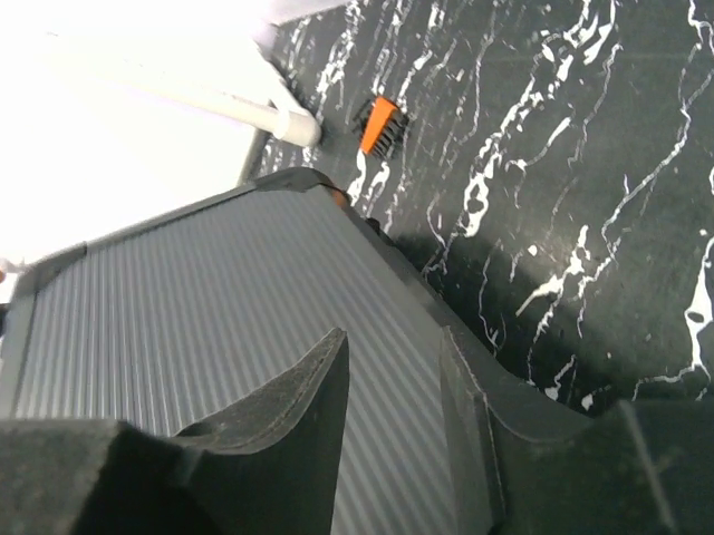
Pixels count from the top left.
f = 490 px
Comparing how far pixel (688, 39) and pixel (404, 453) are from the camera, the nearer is pixel (404, 453).
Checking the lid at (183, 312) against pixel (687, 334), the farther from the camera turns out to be the lid at (183, 312).
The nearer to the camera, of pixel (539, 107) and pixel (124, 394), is pixel (124, 394).
